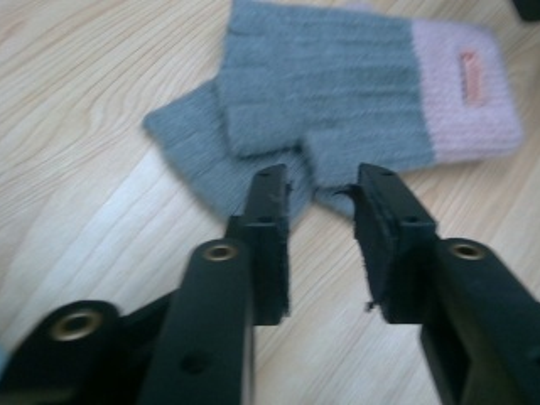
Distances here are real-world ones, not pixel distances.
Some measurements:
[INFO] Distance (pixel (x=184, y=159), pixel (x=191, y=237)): 0.04 meters
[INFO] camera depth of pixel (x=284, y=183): 0.10 meters
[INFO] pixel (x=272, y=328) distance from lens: 0.16 meters
